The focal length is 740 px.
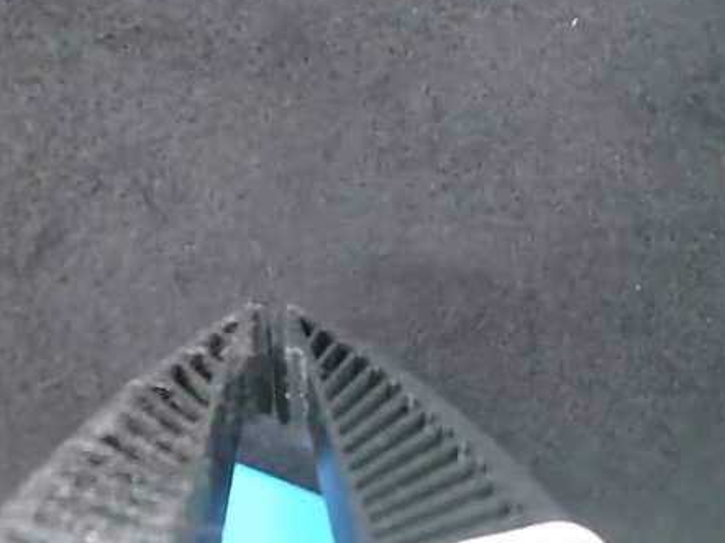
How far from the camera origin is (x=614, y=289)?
0.501ft

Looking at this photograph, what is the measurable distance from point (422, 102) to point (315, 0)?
0.032m

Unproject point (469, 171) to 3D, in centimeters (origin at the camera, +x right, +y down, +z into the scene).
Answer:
(2.2, -2.1, 15.4)

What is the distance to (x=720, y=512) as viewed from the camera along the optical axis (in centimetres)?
14.8

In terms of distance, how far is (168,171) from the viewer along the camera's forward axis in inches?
5.98

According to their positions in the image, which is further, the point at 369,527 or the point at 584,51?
the point at 584,51

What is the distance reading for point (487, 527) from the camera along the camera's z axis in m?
0.088

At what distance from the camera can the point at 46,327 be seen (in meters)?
0.147

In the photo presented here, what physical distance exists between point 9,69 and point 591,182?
0.124 m

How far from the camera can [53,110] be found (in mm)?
153

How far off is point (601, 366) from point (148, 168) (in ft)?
0.327

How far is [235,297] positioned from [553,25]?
0.089 meters

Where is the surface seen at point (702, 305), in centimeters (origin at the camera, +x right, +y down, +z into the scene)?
(6.8, 0.7, 15.3)

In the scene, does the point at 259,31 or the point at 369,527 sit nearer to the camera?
the point at 369,527

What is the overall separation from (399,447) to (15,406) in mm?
85

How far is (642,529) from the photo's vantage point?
0.147 meters

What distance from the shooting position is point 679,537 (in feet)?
0.484

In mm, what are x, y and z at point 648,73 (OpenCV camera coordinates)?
(60, -42, 159)

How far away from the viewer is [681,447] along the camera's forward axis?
14.9cm

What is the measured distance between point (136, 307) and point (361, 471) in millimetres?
70

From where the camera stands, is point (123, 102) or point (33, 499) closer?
point (33, 499)
